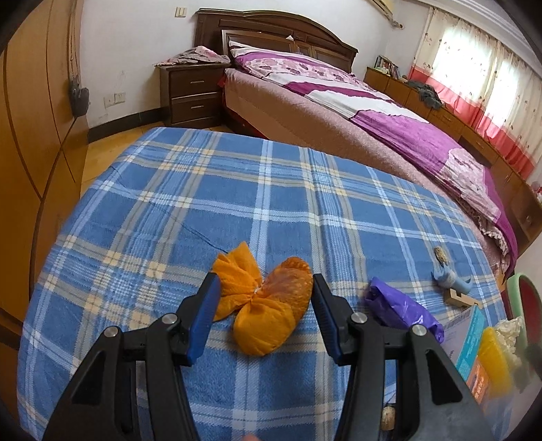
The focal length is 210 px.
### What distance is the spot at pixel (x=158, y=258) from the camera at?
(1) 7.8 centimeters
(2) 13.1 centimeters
2

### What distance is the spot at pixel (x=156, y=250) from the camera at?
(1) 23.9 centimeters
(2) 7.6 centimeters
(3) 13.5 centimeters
3

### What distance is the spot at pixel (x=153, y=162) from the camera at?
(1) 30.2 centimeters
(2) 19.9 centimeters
2

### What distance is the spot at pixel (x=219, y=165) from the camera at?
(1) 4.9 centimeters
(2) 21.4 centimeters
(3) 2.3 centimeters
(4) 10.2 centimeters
2

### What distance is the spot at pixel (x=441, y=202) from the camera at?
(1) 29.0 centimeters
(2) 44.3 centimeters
1

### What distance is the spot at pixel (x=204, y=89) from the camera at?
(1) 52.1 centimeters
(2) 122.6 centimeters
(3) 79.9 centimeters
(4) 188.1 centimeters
2

